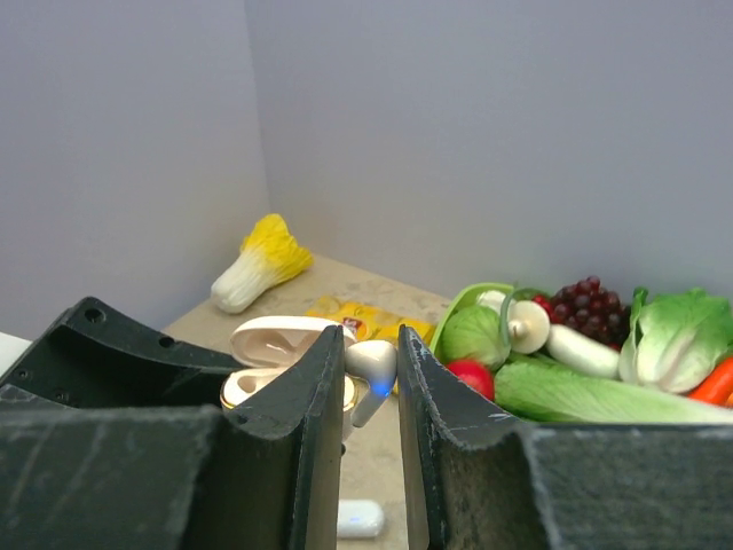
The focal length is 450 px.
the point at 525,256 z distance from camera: 734 mm
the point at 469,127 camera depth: 680 mm
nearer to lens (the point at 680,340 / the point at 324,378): The point at 324,378
